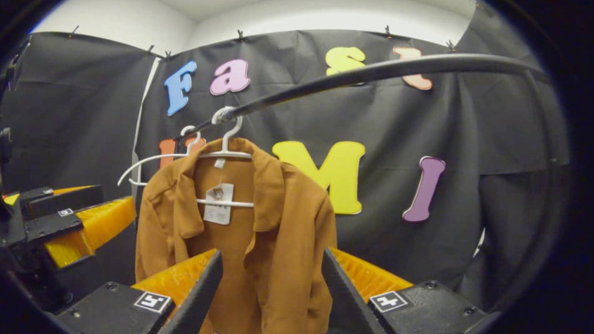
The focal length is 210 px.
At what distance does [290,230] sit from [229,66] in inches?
38.36

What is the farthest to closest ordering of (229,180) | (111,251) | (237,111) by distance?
(111,251) > (229,180) > (237,111)

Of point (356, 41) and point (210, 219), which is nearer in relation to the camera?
point (210, 219)

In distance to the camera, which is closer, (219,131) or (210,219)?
(210,219)

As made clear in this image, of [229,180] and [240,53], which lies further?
[240,53]

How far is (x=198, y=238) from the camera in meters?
0.340

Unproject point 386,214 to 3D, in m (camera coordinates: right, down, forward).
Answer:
(0.352, 0.200, 0.696)

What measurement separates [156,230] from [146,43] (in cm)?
167.8

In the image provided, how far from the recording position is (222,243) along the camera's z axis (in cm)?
34.3

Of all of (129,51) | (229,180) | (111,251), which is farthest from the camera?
(129,51)

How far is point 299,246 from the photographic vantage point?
30.1 centimetres

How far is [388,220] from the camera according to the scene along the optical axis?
69.6 cm

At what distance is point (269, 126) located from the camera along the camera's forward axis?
31.88 inches

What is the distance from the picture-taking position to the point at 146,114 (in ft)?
2.985

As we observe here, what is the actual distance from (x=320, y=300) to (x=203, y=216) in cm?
30.4

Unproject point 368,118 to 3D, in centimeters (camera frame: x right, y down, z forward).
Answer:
(29.0, -22.3, 74.8)

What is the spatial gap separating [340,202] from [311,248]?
0.444m

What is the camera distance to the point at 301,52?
2.710 feet

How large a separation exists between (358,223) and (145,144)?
1.182m

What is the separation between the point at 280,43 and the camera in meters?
0.845

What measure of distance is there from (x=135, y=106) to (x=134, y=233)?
866mm

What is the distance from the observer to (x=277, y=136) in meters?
0.798

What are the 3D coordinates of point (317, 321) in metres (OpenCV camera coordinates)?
(0.059, 0.369, 0.300)
